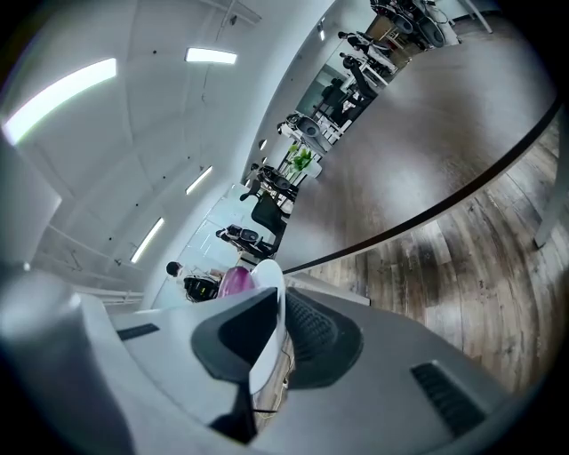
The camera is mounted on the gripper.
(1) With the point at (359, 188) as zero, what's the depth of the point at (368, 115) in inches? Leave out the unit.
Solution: 6.2
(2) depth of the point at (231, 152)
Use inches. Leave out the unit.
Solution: 174.1
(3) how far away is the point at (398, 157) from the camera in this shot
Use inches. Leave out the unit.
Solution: 9.6
